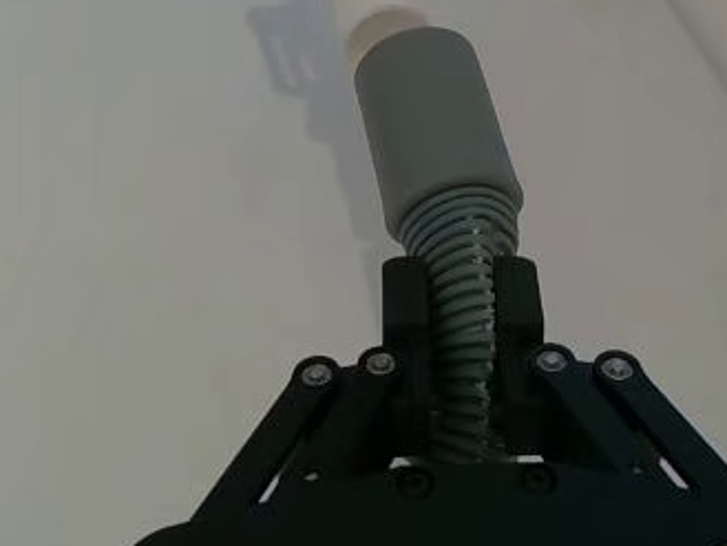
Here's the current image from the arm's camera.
Out of the point at (40, 54) and the point at (332, 452), which is closer in?
=> point at (332, 452)
How far is the point at (292, 518) from me, looking through this camera (centimetres)?
=> 12.0
Could you tell me how far apart the point at (292, 518) and the point at (40, 54) really are (centimetres)?
=> 35.1
